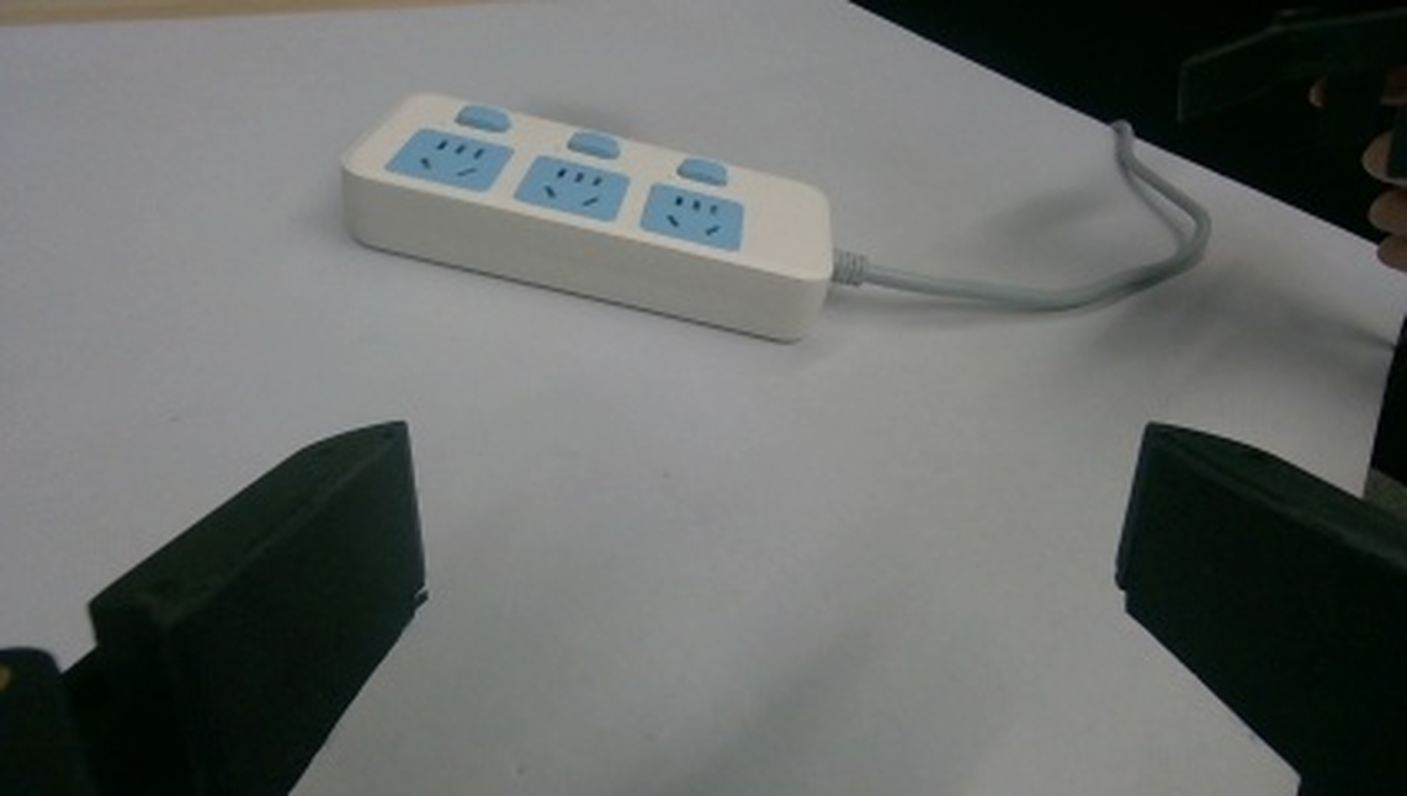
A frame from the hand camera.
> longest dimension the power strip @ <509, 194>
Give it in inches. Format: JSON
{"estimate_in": 6.5}
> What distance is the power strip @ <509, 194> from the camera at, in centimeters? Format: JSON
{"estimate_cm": 23.8}
